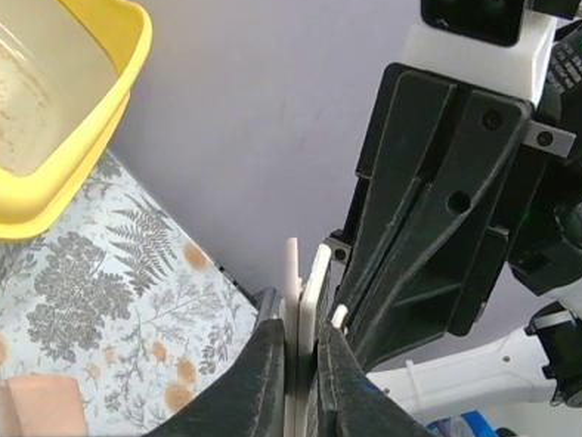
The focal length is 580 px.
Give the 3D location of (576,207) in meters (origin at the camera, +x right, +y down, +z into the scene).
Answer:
(0.166, -0.006, 0.332)

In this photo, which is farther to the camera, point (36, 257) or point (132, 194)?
point (132, 194)

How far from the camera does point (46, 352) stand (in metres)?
0.495

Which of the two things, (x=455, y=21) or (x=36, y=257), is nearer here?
(x=455, y=21)

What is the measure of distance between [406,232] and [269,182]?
0.578 meters

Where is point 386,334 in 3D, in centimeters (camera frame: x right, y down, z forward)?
(3.7, 4.5, 22.1)

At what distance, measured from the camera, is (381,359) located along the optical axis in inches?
8.50

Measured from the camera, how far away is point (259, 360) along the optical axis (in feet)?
0.367

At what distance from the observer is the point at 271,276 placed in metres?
0.859

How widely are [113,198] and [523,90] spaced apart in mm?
555

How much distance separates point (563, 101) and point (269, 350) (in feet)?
0.731

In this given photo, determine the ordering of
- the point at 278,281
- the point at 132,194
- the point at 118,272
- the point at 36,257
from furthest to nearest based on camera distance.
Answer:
the point at 278,281 → the point at 132,194 → the point at 118,272 → the point at 36,257

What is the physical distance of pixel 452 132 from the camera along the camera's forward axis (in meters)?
0.224

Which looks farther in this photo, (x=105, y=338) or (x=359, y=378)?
(x=105, y=338)

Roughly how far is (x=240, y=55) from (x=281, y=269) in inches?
12.12

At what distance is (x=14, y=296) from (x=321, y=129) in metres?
0.409

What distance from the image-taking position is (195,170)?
788 millimetres

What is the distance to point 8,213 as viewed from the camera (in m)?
0.424

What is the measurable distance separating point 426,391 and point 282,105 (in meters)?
0.387

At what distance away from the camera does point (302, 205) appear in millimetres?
798

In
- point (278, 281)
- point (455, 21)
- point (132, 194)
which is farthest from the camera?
point (278, 281)

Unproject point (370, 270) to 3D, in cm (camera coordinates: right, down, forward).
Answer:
(2.9, 1.9, 20.9)

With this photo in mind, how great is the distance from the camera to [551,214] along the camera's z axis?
326 mm
